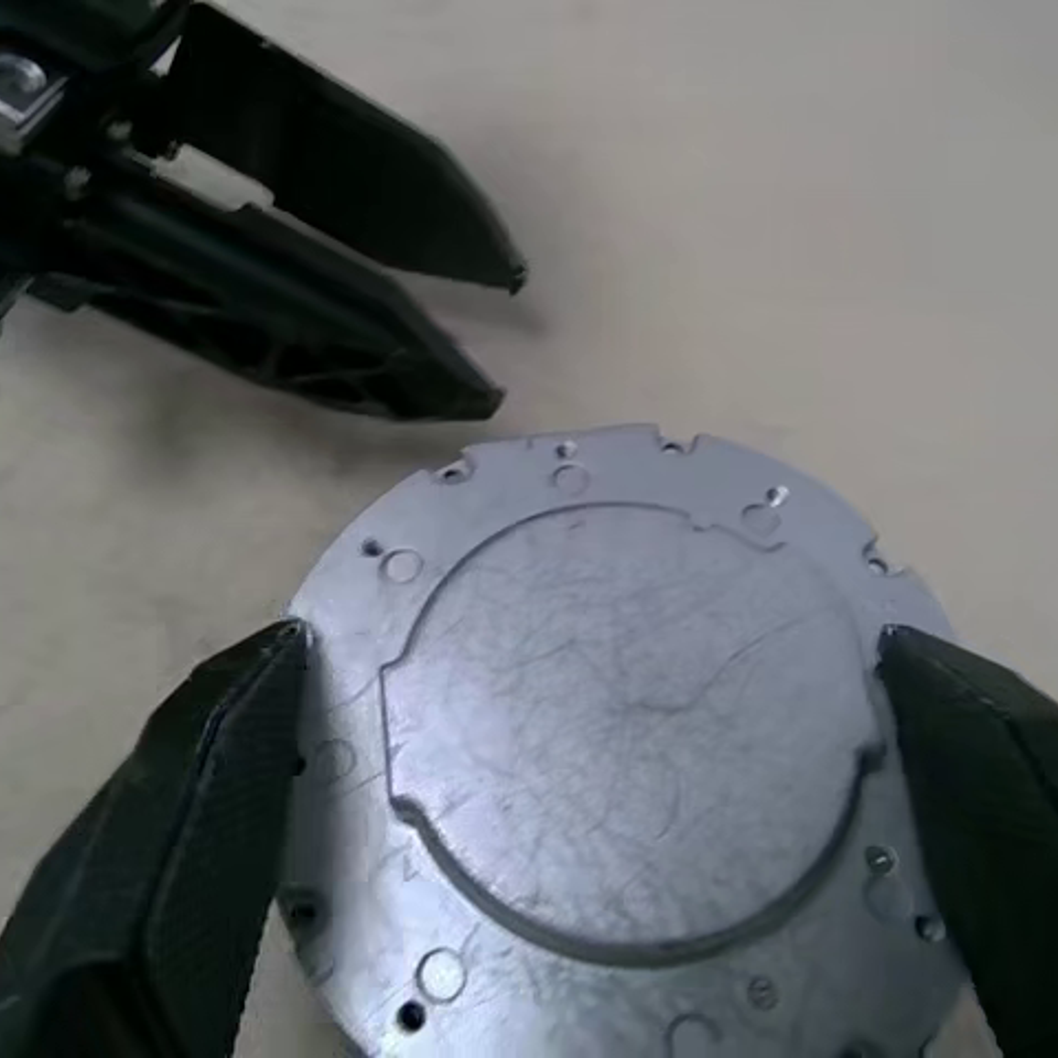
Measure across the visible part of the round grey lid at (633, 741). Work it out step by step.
Real size ≈ 6.5 cm
Edges: (304, 740), (892, 743)
Size in the image = √((892 - 304)² + (743 - 740)²) = 588 px
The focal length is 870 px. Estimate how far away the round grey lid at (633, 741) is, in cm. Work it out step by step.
Distance = focal length × real size / size in the image = 870 × 6.5 / 588 = 9.6 cm
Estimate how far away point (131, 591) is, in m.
0.149
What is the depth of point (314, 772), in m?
0.094
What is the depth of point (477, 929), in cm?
8.6
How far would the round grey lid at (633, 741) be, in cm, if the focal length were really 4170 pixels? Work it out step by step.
Distance = focal length × real size / size in the image = 4170 × 6.5 / 588 = 46.1 cm
